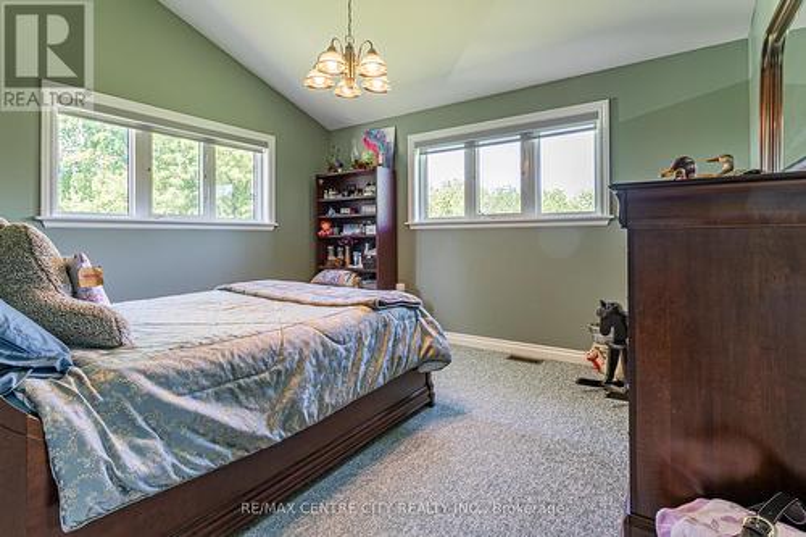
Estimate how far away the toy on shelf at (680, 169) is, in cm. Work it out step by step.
Opposite edges: (660, 173), (695, 173)
Actual span: about 12.0 cm
Span in the image = 695 - 660 = 35 px
Focal length: about 410 px
Distance = focal length * actual span / span in the image = 410 * 12.0 / 35 = 140.6 cm
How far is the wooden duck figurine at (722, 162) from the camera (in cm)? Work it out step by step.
Opposite edges: (706, 161), (734, 162)
Actual span: about 10.6 cm
Span in the image = sqrt((734 - 706)^2 + (162 - 161)^2) = 28 px
Distance = focal length * actual span / span in the image = 410 * 10.6 / 28 = 155.2 cm
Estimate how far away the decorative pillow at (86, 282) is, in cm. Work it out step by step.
Opposite edges: (81, 252), (94, 302)
Actual span: about 18.2 cm
Span in the image = sqrt((94 - 81)^2 + (302 - 252)^2) = 52 px
Distance = focal length * actual span / span in the image = 410 * 18.2 / 52 = 143.5 cm
